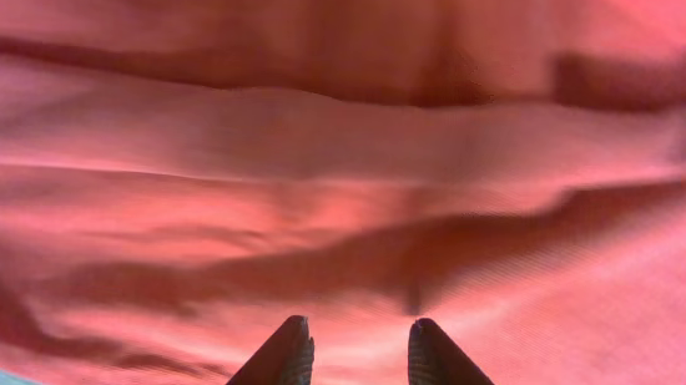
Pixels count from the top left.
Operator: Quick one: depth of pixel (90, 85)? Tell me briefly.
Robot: The camera is separated from pixel (90, 85) by 11.3 centimetres.
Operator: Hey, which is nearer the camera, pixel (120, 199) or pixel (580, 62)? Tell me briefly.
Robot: Checking pixel (120, 199) against pixel (580, 62), the one with less depth is pixel (580, 62).
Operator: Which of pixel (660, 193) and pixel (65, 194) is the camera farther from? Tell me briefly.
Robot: Between pixel (660, 193) and pixel (65, 194), the more distant from the lens is pixel (65, 194).
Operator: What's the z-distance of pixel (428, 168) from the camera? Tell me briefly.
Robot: The distance from the camera to pixel (428, 168) is 10.4 centimetres.
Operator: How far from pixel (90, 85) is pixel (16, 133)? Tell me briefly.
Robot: Pixel (90, 85) lies at a distance from pixel (16, 133) of about 2.6 centimetres.
